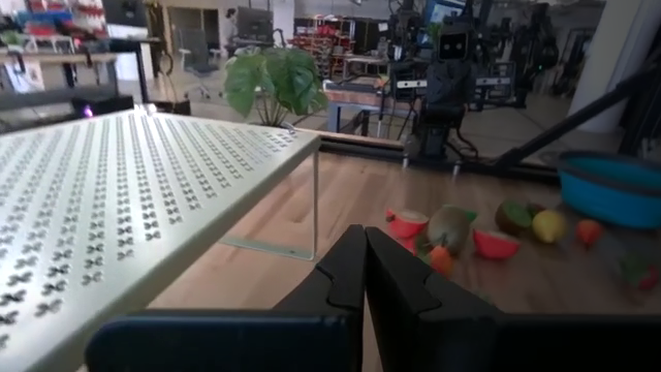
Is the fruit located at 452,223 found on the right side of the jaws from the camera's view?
Yes
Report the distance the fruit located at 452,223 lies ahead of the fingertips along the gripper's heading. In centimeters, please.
About 31.4 cm
